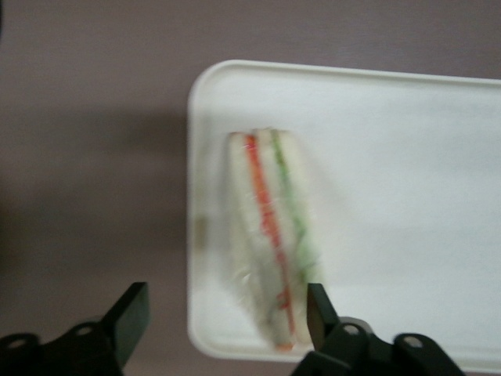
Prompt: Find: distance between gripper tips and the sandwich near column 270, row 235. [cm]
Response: About 4.3 centimeters

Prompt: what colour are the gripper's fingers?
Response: black

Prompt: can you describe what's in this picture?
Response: a wrapped sandwich with red and green fillings sits on a white tray on a greyish-brown surface, with two black gripper fingers at the bottom.

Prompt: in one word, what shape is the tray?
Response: rectangular

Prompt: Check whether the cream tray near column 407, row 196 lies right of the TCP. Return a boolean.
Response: True

